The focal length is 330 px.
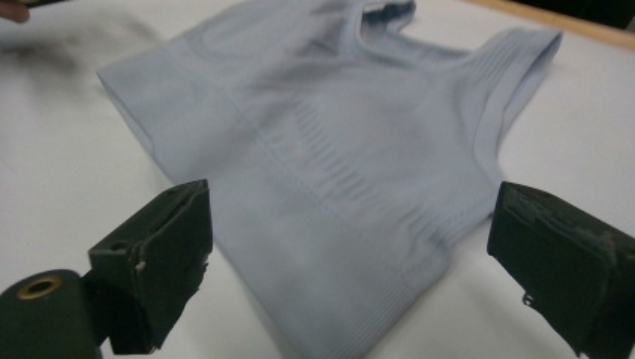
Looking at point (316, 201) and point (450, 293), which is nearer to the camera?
point (450, 293)

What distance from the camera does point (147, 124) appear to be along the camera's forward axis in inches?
9.90

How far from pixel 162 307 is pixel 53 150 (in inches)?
9.48

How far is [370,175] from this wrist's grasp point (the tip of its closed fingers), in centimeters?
8.8

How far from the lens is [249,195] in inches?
7.42

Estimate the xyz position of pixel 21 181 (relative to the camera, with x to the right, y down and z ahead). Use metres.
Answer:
(-0.198, 0.001, 0.217)

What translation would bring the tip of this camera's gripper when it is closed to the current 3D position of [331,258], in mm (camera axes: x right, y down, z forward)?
(-1, 31, 50)

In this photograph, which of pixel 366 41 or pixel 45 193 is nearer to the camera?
pixel 45 193

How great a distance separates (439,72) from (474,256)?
0.162 m

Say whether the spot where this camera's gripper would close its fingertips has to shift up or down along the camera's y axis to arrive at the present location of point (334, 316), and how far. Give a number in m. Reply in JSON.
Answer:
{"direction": "down", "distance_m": 0.053}

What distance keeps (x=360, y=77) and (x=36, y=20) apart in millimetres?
415

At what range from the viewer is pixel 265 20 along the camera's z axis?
0.979 ft

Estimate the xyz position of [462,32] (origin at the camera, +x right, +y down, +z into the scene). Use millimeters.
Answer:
(160, -163, 354)

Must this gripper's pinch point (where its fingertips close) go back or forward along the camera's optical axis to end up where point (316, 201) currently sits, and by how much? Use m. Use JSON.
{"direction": "forward", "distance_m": 0.072}

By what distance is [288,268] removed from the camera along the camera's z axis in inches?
6.37

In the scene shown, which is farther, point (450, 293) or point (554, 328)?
point (450, 293)

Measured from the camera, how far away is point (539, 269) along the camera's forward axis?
7.5 centimetres

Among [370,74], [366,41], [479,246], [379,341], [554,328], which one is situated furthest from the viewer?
[366,41]

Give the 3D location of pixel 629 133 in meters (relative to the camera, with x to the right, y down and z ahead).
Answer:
(0.229, -0.034, 0.236)

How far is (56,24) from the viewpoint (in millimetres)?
385

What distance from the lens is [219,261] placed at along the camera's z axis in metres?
0.175

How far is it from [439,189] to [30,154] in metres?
0.285

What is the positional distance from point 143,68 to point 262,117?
0.490 ft

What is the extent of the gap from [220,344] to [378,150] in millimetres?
141

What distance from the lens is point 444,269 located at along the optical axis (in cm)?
16.1

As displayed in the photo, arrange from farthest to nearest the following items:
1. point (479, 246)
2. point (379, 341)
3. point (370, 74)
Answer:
1. point (370, 74)
2. point (479, 246)
3. point (379, 341)

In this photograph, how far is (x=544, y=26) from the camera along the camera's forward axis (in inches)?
15.96
